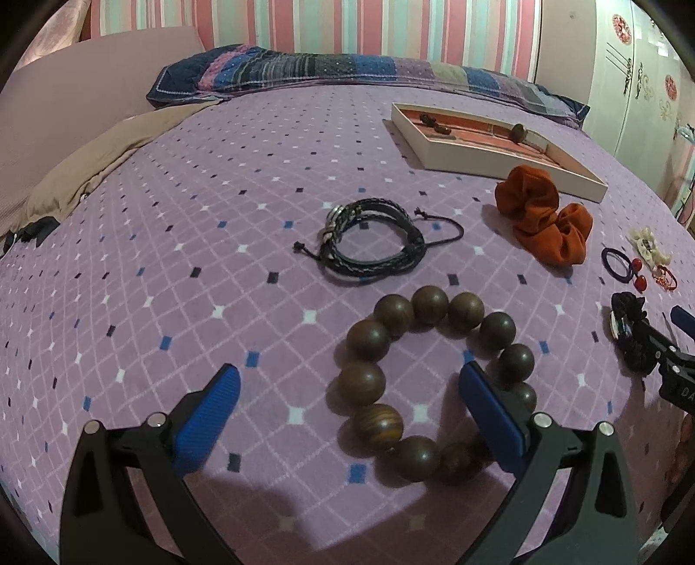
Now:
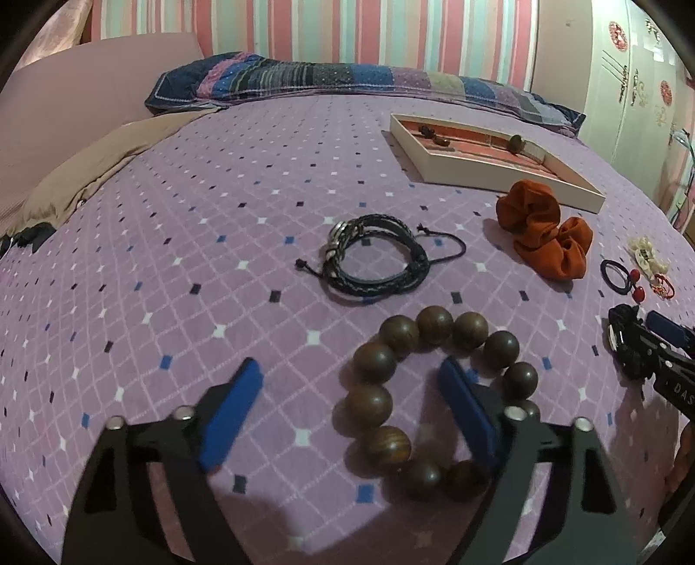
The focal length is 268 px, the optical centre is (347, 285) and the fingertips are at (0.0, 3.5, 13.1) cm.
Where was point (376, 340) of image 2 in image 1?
[370, 318]
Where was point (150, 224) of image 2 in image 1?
[153, 213]
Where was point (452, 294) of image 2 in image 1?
[449, 276]
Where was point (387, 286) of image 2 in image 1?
[383, 266]
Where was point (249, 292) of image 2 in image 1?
[248, 274]
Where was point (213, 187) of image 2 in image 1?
[214, 176]
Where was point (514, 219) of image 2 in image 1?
[513, 204]
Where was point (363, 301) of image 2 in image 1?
[359, 281]
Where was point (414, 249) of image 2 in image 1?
[411, 232]
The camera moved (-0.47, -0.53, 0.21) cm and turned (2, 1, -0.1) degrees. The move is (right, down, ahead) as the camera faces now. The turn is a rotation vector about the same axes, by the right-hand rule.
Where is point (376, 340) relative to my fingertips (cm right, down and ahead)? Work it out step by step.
In image 1: (370, 318)
Lens distortion: small
With the camera's turn undone = (370, 318) rotated by (-2, -1, 0.1) degrees = (365, 328)
Shift in y = 328 − 340 = -12 px
Pixels from centre = 328 − 285 = 43 px
Depth = (focal length × move down − pixels from centre × move ahead) ÷ shift = (268 × (-0.53) − 43 × 0.21) ÷ (-12) = (-142.04 − 9.03) ÷ (-12) = -151.07 ÷ (-12) = 12.6 cm
Right of the camera = (x − centre x) × depth ÷ focal length = (376 − 347) × 12.6 ÷ 268 = 1.4 cm
Down from the camera = (y − centre y) × depth ÷ focal length = (340 − 285) × 12.6 ÷ 268 = 2.6 cm
Offset = (right, down, depth) − fingertips = (1.4, 2.6, 12.6) − (0.0, 3.5, 13.1) = (1.4, -0.9, -0.5) cm
Between the fingers? yes
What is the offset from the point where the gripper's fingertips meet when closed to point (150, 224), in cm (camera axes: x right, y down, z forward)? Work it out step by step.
In image 1: (153, 213)
Lens distortion: too large to triangulate
Depth by eye ≈ 20.7 cm
Right of the camera ≈ -19.4 cm
Down from the camera ≈ -6.0 cm
Offset = (right, down, depth) − fingertips = (-19.4, -6.0, 20.7) − (0.0, 3.5, 13.1) = (-19.4, -9.5, 7.6) cm
Between the fingers? no
